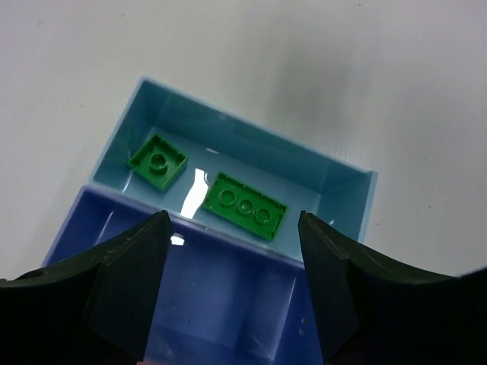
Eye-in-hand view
The maximum extent of the small green brick at (230, 199) is roughly 6 cm.
A grasp on the small green brick at (230, 199) requires a jaw opening of about 3 cm.
